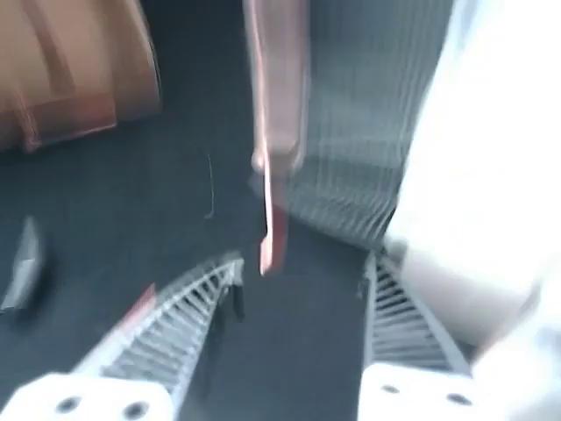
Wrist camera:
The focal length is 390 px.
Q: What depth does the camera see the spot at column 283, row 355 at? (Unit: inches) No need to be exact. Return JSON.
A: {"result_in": 9}
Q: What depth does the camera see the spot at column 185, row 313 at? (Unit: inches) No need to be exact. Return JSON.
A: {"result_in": 4}
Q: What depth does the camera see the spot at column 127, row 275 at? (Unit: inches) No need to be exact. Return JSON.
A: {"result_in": 10}
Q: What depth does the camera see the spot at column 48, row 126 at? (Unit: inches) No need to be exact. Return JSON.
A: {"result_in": 12}
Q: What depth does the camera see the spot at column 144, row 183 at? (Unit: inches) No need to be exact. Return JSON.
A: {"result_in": 12}
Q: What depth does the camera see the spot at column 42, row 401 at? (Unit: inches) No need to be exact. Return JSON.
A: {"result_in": 3}
